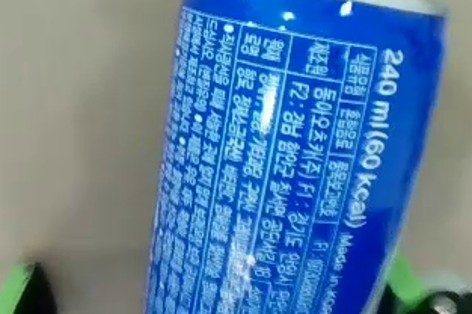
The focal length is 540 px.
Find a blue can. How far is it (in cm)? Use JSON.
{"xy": [306, 76], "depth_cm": 8.3}
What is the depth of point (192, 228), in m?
0.097
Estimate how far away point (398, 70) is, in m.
0.083
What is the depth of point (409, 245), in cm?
16.0
